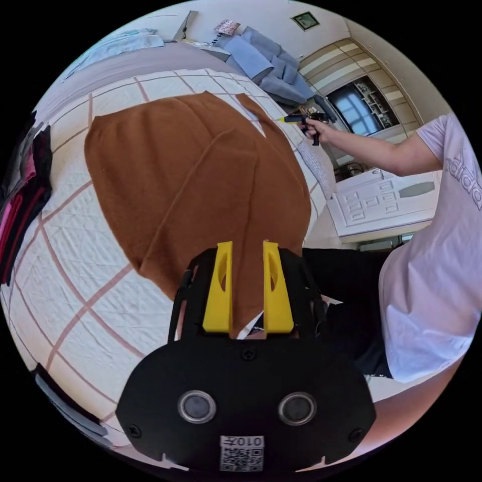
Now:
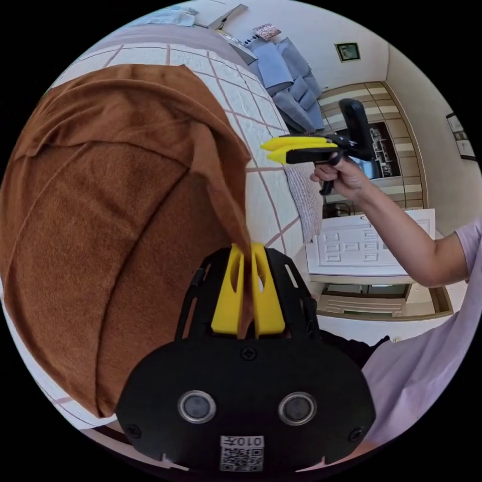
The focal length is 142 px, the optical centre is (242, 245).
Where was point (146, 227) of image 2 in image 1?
[251, 195]
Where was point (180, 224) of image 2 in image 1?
[263, 193]
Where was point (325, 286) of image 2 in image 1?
[358, 247]
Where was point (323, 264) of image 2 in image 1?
[350, 224]
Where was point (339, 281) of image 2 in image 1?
[368, 238]
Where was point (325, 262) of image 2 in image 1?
[351, 222]
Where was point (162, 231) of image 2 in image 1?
[258, 197]
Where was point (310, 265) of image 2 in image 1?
[337, 228]
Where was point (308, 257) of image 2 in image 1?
[334, 220]
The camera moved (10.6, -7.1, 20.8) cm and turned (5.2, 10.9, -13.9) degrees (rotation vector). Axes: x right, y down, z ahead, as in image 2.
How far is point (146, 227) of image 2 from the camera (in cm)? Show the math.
In image 1: (251, 195)
Lens distortion: too large to triangulate
Depth by eye: about 15.6 cm
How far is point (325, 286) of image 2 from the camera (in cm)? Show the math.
In image 1: (358, 247)
Lens distortion: too large to triangulate
Depth by eye: about 335.0 cm
